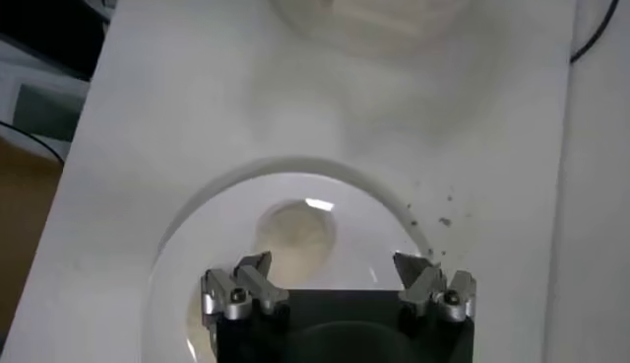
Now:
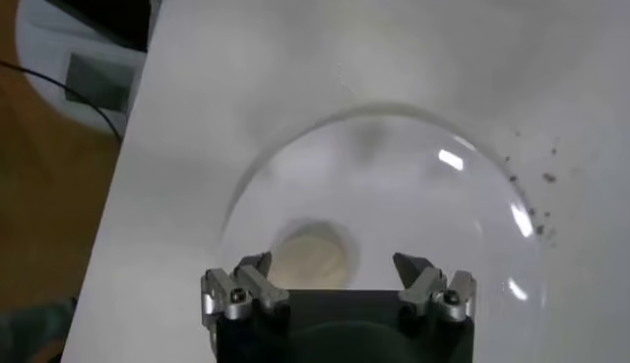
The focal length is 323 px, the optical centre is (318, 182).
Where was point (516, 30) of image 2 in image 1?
[416, 92]
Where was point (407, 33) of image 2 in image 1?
[321, 95]
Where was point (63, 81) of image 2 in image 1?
[9, 110]
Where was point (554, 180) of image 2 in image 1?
[449, 223]
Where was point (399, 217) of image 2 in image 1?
[312, 260]
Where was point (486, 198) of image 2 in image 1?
[388, 242]
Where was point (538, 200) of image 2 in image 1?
[436, 241]
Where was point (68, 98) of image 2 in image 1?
[14, 127]
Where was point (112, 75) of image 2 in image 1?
[64, 104]
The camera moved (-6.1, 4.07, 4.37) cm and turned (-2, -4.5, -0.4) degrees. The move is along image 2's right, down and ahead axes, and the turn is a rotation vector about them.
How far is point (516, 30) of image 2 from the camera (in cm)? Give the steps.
Same point in image 1: (416, 92)
Lens distortion: small
Without the rotation = (416, 92) rotated by (2, 4.5, 0.4) degrees = (446, 78)
Shift in x = 446 - 516 = -70 px
Pixels from centre = 446 - 318 = 128 px
Depth = (focal length * move right - pixels from centre * move ahead) / shift = (323 * (-6.1) - 128 * 4.37) / (-70) = (-1970.3 - 559.36) / (-70) = -2529.66 / (-70) = 36.1 cm
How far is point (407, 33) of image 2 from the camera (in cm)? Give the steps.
Same point in image 1: (321, 95)
Lens distortion: small
Without the rotation = (321, 95) rotated by (2, 4.5, 0.4) degrees = (347, 83)
Shift in x = 347 - 407 = -60 px
Pixels from centre = 347 - 318 = 29 px
Depth = (focal length * move right - pixels from centre * move ahead) / shift = (323 * (-6.1) - 29 * 4.37) / (-60) = (-1970.3 - 126.73) / (-60) = -2097.03 / (-60) = 35.0 cm
